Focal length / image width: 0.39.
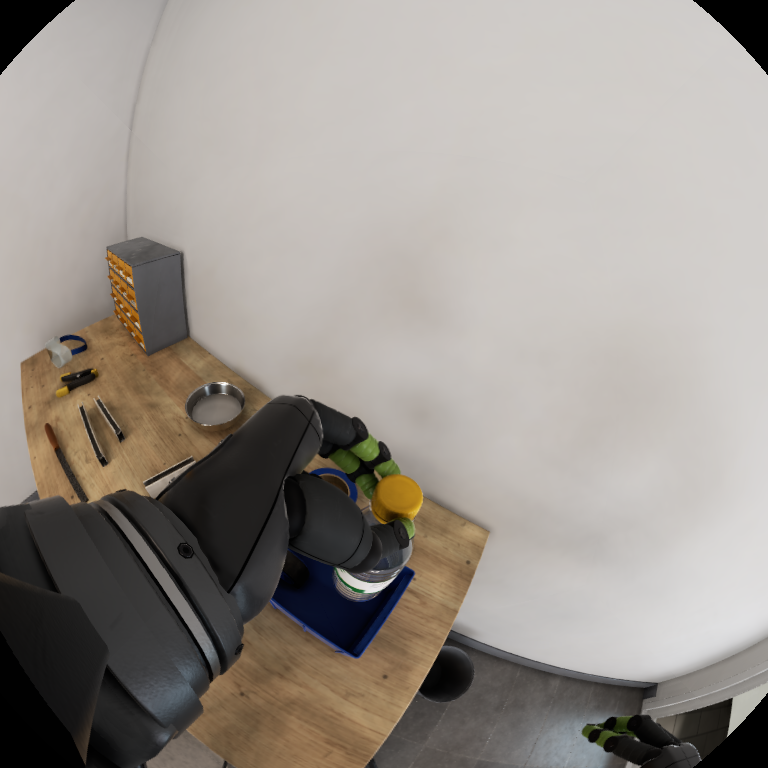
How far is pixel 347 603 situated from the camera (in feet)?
1.280

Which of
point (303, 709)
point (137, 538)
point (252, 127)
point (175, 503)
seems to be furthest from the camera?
point (252, 127)

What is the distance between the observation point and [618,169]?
20.3 centimetres

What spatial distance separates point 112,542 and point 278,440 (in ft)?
0.223

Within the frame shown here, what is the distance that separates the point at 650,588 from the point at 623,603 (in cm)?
10.3

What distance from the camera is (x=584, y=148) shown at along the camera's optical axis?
213mm

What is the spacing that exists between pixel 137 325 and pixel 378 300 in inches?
30.91

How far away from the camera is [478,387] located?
1.428 ft

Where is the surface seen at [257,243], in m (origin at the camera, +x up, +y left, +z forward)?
(0.288, 0.259, 0.524)

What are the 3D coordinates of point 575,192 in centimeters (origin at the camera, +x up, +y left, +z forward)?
(22.6, -22.6, 24.8)

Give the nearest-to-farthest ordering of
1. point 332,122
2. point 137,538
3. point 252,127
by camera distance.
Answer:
point 137,538
point 332,122
point 252,127

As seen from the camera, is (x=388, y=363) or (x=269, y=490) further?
(x=388, y=363)

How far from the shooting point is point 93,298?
87.2 cm

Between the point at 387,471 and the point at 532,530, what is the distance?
19.66 inches

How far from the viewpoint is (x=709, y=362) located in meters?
0.225

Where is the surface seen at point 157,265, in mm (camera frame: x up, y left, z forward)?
(334, 639, 620)

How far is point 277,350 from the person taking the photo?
0.634 m

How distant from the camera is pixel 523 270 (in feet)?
1.076

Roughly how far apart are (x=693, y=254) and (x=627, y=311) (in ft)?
0.421

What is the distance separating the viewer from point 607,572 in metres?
0.446

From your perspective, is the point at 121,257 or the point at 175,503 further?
the point at 121,257

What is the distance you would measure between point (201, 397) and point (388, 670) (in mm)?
705

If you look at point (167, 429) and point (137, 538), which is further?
point (167, 429)
